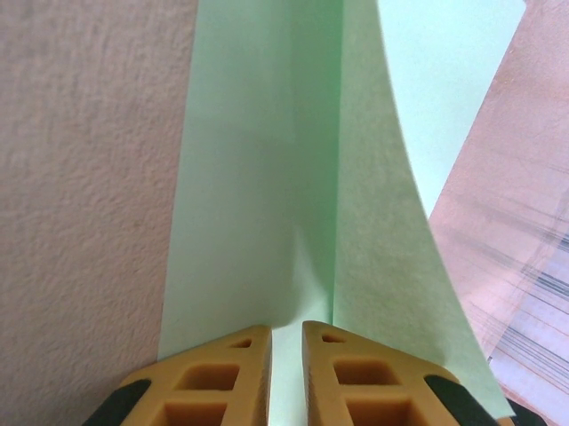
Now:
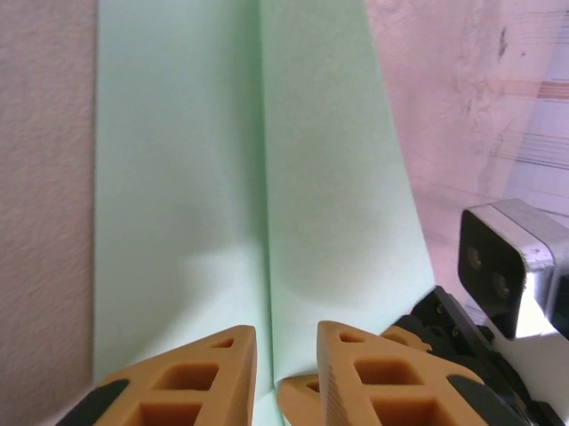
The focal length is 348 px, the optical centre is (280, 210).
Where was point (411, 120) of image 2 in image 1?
[527, 124]
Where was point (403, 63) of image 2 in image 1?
[542, 58]
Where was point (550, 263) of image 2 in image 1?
out of view
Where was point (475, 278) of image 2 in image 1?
moved
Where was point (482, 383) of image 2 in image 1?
on the gripper
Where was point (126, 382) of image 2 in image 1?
on the gripper
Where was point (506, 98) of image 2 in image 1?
out of view
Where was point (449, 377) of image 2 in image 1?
on the gripper
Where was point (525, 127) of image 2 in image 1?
out of view
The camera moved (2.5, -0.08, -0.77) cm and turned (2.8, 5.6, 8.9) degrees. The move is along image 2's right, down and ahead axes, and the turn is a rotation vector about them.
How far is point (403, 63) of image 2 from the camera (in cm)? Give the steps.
Same point in image 1: (542, 58)
Lens distortion: small
Corrected for the turn = (542, 58) rotated by (-2.8, -5.6, -8.9) degrees = (465, 53)
Parallax in x = 465 - 403 = 62 px
Pixels from centre = 465 - 280 = 185 px
Depth = (focal length * move right - pixels from centre * move ahead) / parallax = (348 * 2.5 - 185 * (-0.77)) / 62 = (870 - (-142.45)) / 62 = 1012.45 / 62 = 16.3 cm
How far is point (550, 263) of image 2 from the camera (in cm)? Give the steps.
Same point in image 1: out of view, so can't triangulate
Depth by eye ~ 11.0 cm
